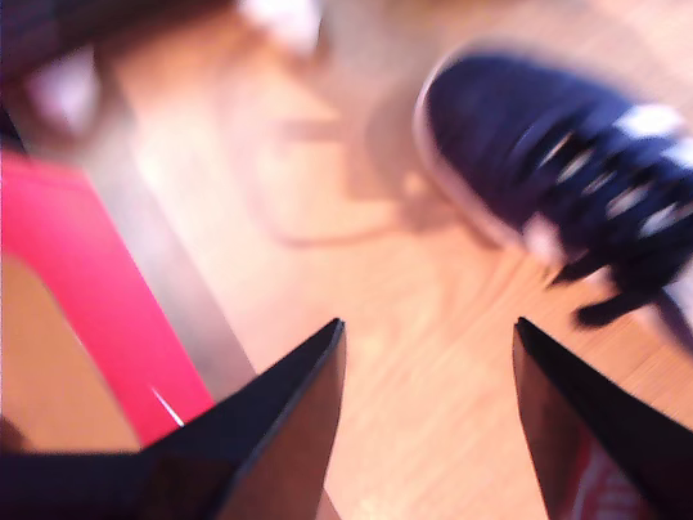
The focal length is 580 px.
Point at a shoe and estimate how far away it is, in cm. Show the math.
Location: (567, 169)
Endpoints: (592, 324), (684, 134)
Apparent size = sqrt((684 - 592)^2 + (324 - 134)^2) = 211 px
Real size: about 9.8 cm
Depth = focal length * real size / apparent size = 580 * 9.8 / 211 = 26.9 cm
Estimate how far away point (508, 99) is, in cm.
27.9
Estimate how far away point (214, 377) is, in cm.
31.3
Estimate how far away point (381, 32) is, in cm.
33.3
